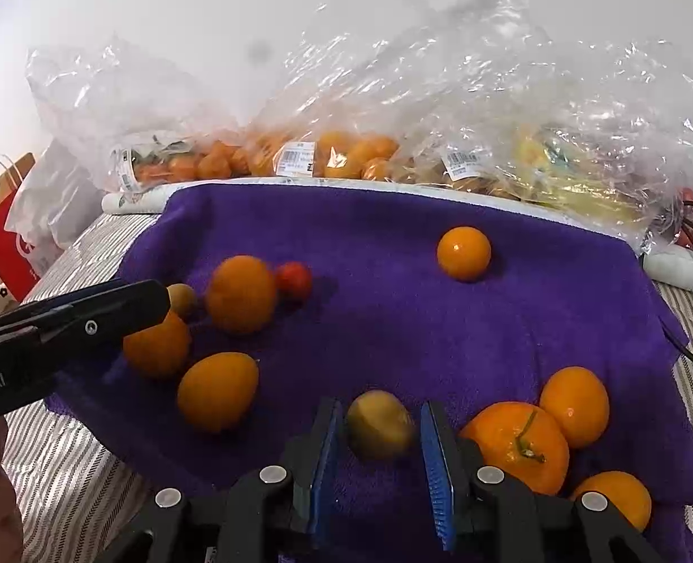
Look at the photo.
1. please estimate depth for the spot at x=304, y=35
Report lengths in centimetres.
About 29.1 centimetres.
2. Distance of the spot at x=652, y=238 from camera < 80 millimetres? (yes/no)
No.
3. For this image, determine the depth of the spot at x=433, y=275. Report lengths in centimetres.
About 20.9 centimetres.
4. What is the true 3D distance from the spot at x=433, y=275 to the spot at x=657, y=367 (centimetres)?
About 13.9 centimetres.
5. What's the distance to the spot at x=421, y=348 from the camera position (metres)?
About 0.170 metres.
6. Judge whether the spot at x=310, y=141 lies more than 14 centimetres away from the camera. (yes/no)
Yes.
